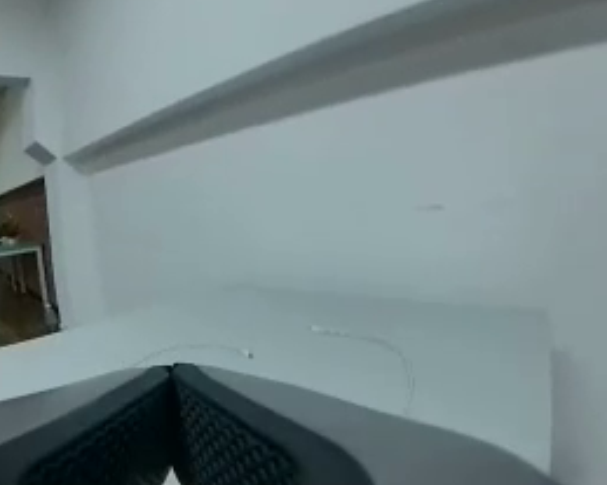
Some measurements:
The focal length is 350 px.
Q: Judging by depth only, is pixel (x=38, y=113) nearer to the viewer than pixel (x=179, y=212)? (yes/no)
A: No
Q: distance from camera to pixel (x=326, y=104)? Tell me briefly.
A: Its depth is about 3.8 feet.
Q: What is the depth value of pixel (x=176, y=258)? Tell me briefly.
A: Approximately 5.8 feet.
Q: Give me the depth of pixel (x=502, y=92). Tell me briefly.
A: Approximately 2.9 feet.
